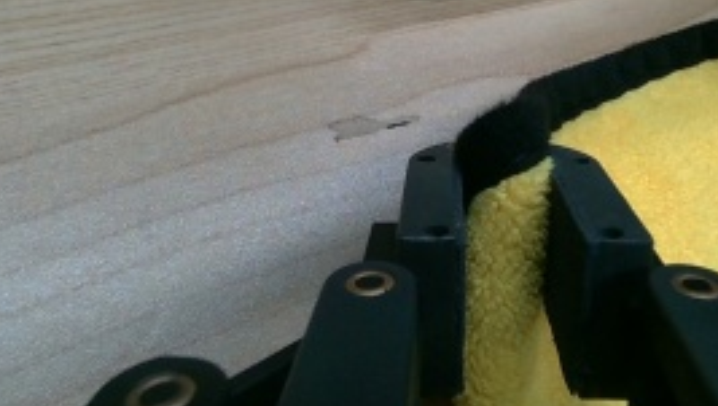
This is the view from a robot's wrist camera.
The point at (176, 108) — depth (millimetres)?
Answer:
114 mm.
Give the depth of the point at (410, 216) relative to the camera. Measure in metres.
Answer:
0.079 m.
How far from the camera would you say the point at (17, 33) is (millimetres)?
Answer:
114 mm.
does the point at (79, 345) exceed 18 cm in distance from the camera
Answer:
Nope.
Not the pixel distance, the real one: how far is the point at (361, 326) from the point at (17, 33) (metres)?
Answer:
0.092 m.
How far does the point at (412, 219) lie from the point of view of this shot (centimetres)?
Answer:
7.8 cm.
